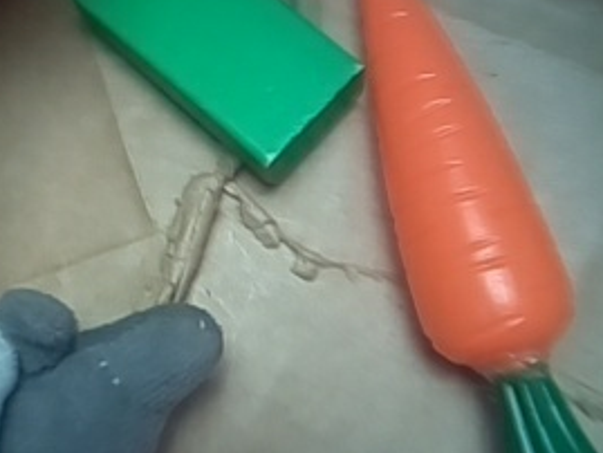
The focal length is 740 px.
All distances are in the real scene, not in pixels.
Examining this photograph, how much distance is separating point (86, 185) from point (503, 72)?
104 millimetres

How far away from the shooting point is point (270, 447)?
0.17 metres

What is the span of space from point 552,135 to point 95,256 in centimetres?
11.3

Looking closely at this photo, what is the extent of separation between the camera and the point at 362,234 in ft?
0.58

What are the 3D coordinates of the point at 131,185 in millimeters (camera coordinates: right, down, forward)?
(-40, -10, 176)

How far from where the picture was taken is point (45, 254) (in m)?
0.17

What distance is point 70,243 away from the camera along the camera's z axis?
0.565ft

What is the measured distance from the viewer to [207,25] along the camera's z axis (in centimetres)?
17.3

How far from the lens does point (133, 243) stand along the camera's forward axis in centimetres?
17.3

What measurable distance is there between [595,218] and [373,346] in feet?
0.20

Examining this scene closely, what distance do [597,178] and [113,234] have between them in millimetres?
115

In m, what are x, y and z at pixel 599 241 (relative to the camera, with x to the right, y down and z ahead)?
(0.070, 0.003, 0.181)

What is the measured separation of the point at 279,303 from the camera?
0.568 feet

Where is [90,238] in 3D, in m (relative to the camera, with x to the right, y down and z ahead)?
(-0.050, 0.003, 0.173)

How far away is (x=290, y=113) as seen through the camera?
0.17m

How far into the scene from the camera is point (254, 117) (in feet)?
0.56
